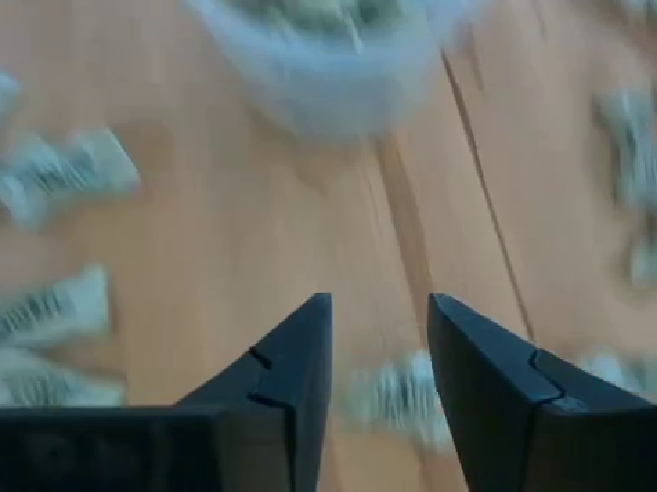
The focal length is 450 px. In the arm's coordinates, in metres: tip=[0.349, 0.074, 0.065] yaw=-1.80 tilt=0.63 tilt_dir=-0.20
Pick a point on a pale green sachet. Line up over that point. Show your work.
Pale green sachet: pixel (38, 318)
Spot straight below the gripper: (376, 337)
Offset right in the picture ≈ -0.129 m
Offset up in the picture ≈ 0.005 m
Picture right, in the arm's axes = (cos(yaw), sin(yaw)) = (cos(-1.80), sin(-1.80)) = (-0.227, -0.974)
Picture up, in the arm's axes = (-sin(yaw), cos(yaw)) = (0.974, -0.227)
Move = offset right × picture right + offset up × picture up = -0.129 × (-0.227, -0.974) + 0.005 × (0.974, -0.227) = (0.034, 0.125) m
Goal = tip + move = (0.349, 0.074) + (0.034, 0.125) = (0.383, 0.199) m
Length of the move = √(0.034² + 0.125²) = 0.130 m
Already lined up (within 0.02 m)? 0.130 ≥ 0.02, so no
